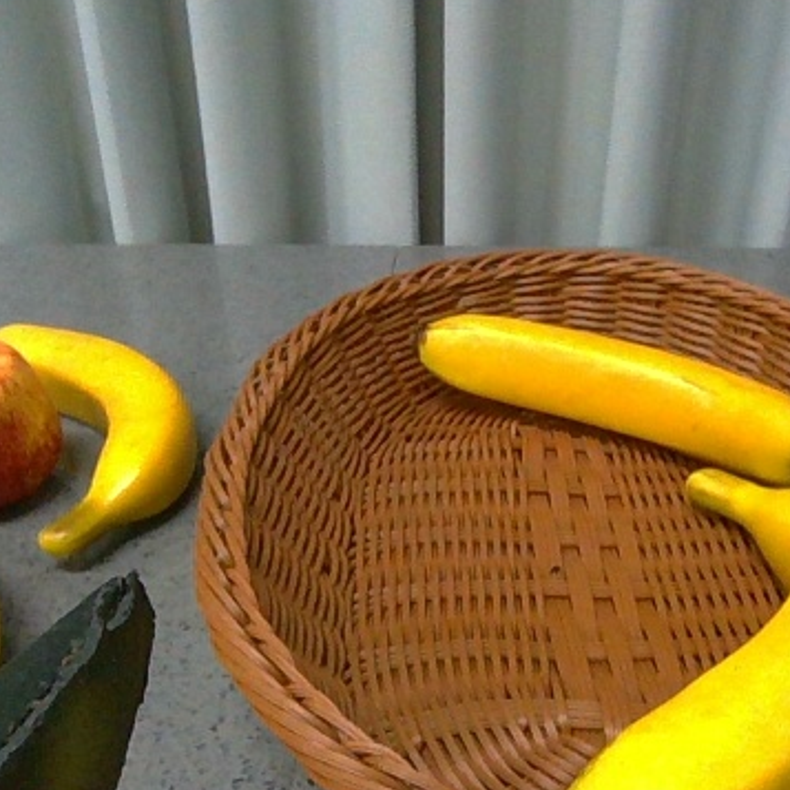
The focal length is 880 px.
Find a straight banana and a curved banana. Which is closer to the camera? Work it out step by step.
Straight banana: pixel (622, 390), depth: about 37.3 cm
Curved banana: pixel (764, 713), depth: about 21.7 cm
Comparison: 21.7 < 37.3
Closer: curved banana
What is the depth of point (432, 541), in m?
0.337
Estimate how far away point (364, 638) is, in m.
0.292
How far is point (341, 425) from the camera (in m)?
0.379
